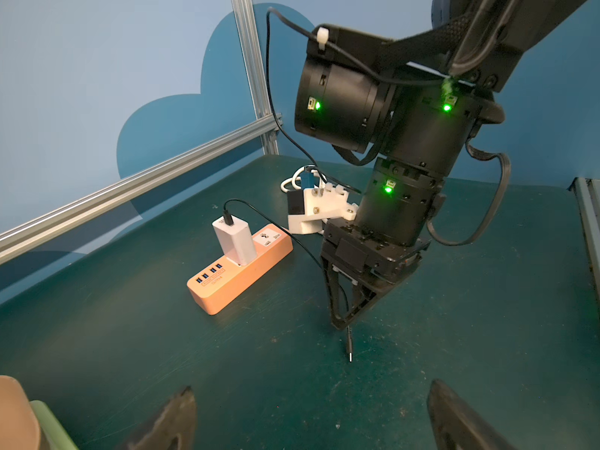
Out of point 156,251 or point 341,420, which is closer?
point 341,420

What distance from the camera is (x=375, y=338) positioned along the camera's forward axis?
0.256 metres

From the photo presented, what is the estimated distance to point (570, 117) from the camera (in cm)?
39.7

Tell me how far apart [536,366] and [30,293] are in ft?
2.092

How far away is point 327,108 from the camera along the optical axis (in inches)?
6.65

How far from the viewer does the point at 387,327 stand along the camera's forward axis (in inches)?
10.35

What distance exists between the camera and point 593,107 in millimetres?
379

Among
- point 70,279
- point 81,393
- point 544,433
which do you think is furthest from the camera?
point 70,279

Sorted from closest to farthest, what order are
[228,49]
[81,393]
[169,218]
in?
[81,393] < [169,218] < [228,49]

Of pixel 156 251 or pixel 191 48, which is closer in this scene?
pixel 156 251

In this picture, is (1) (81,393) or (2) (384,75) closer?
(2) (384,75)

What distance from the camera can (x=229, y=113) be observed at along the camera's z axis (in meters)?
0.662

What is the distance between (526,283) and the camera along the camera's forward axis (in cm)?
28.3

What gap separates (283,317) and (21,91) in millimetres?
494

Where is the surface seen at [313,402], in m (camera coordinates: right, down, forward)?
(0.012, 0.150, 0.217)

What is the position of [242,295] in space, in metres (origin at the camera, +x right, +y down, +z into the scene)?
(-0.074, 0.087, 0.325)

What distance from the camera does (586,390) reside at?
194 mm

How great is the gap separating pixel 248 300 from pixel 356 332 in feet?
0.455

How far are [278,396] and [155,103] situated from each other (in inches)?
21.87

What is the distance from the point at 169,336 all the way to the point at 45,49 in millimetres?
447

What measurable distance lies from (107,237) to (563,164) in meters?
0.841

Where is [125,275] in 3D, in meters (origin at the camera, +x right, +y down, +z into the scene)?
(-0.260, 0.072, 0.385)

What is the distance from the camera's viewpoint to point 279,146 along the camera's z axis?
762 millimetres
